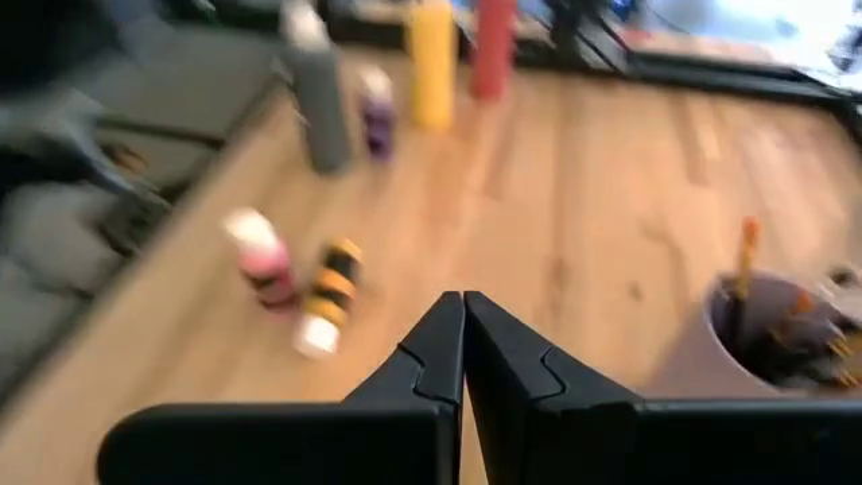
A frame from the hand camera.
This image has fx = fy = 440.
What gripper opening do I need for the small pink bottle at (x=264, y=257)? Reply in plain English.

Just about 3.6 cm.

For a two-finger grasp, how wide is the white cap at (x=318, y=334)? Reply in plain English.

Approximately 3.1 cm.

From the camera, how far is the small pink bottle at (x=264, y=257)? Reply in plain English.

Roughly 31.2 cm from the viewpoint.

